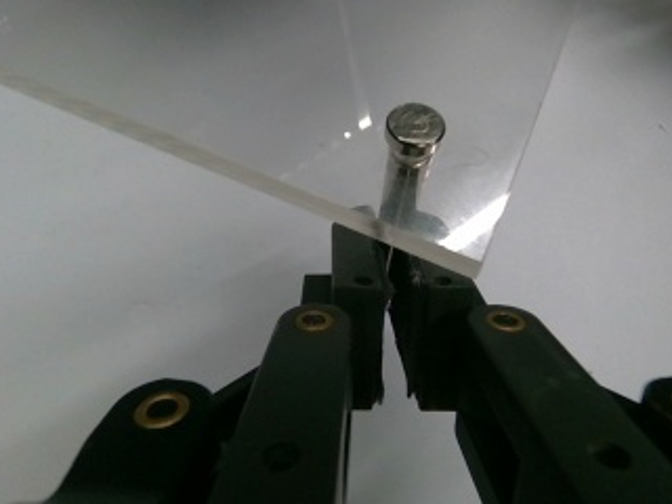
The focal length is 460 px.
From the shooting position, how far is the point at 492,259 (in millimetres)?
145

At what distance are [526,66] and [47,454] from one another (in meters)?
0.21

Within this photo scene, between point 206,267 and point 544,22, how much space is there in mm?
192

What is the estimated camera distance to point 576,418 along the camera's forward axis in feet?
0.17

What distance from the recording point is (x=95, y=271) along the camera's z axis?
0.399 feet

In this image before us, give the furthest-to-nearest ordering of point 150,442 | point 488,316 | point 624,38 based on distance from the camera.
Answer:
point 624,38
point 488,316
point 150,442

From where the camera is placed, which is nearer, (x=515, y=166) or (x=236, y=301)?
(x=236, y=301)

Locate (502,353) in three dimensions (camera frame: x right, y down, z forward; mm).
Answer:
(24, 15, 65)

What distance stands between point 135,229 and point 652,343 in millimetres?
164

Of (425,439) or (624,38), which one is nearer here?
(425,439)

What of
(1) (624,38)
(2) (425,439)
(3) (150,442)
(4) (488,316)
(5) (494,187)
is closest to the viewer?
(3) (150,442)

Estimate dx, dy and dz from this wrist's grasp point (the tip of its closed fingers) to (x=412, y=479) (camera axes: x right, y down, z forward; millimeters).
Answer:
(5, 56, 3)

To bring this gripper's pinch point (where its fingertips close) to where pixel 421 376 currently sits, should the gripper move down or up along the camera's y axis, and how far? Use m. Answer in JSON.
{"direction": "down", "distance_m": 0.020}

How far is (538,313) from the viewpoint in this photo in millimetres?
141

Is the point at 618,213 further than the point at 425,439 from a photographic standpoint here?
Yes

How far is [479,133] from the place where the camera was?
164 mm

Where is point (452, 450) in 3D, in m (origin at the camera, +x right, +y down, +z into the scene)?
(0.031, 0.052, 0.119)

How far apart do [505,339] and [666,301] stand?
0.406 ft

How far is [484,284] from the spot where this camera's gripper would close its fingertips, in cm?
4.2

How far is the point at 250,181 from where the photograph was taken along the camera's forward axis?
0.428ft

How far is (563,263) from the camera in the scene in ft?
0.50

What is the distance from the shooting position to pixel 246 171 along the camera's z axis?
0.13m

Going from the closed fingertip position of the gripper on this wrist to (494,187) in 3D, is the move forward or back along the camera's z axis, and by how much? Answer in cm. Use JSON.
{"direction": "forward", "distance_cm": 4.4}

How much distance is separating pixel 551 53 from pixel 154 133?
17.1 centimetres

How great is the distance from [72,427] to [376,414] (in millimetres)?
72

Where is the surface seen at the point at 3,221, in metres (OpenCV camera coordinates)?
(-0.088, -0.008, 0.123)

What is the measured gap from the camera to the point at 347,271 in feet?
0.27
